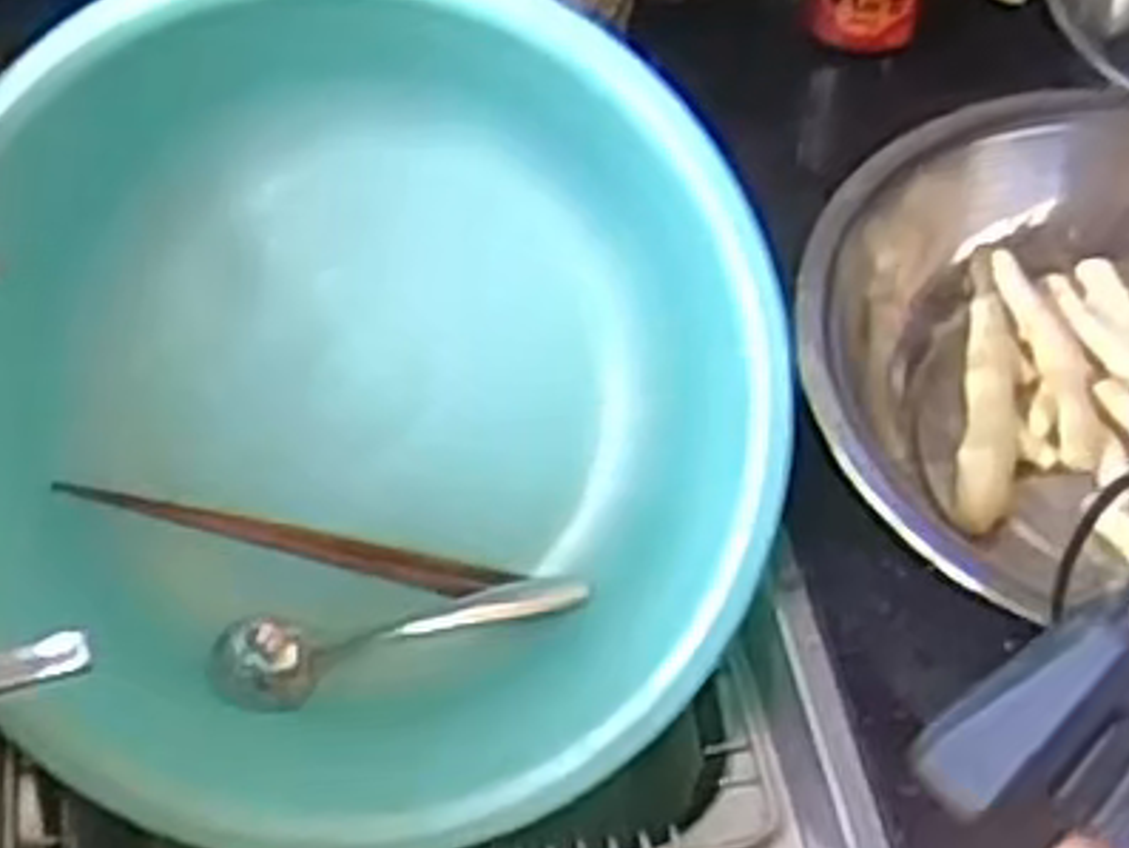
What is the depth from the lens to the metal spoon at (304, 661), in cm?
83.5
